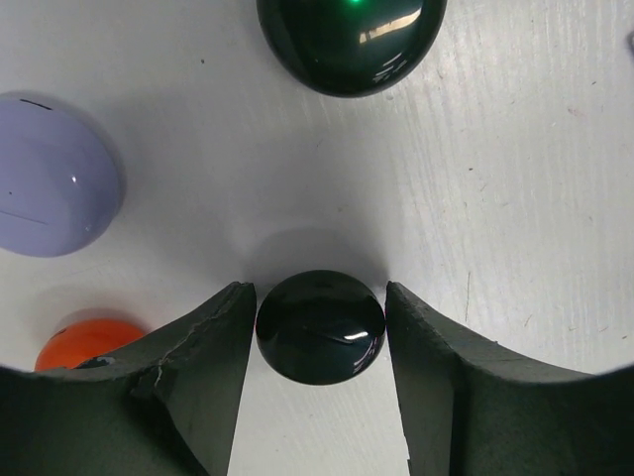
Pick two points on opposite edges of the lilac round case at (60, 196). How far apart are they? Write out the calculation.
Physical size ≈ 4.6 cm
Endpoints: (60, 111), (60, 255)
Size in pixels = 255 - 111 = 144 px
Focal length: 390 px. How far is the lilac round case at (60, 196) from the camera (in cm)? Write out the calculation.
Depth = focal length · physical size / size in pixels = 390 · 4.6 / 144 = 12.5 cm
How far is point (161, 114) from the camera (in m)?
0.12
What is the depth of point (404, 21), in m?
0.10
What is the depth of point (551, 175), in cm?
13.4
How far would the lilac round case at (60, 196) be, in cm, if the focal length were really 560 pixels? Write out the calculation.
Depth = focal length · physical size / size in pixels = 560 · 4.6 / 144 = 17.9 cm
